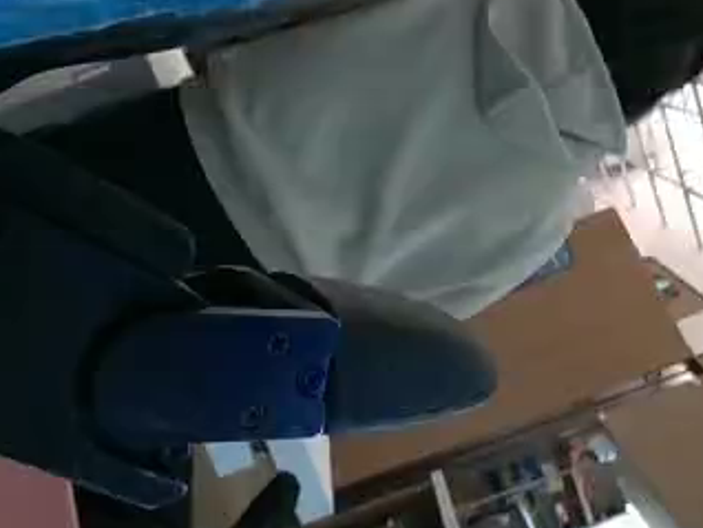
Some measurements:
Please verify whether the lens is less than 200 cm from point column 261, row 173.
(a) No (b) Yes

(b)

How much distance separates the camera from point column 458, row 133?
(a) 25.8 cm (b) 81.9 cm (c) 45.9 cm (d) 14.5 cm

(b)

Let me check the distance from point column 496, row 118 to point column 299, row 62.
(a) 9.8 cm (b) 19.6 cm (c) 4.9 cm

(b)

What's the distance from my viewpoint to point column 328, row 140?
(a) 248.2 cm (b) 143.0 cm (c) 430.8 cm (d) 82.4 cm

(d)

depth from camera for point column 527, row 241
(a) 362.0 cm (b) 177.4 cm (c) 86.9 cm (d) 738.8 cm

(c)

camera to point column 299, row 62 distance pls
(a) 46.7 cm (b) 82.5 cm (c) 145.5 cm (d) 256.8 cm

(b)

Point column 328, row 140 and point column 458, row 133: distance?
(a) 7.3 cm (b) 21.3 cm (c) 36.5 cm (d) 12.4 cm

(d)

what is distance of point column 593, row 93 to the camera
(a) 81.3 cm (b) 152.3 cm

(a)

